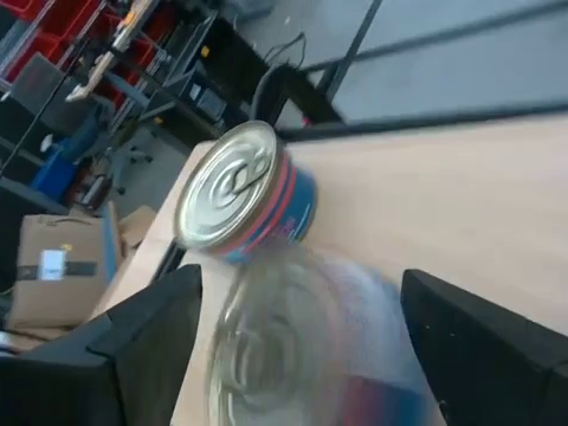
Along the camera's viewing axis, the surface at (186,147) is 2.27m out.
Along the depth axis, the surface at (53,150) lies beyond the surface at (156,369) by 3.17m.
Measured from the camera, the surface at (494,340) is 0.07m away.
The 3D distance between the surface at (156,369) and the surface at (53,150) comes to 3.78m.
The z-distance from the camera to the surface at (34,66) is 2.95m.
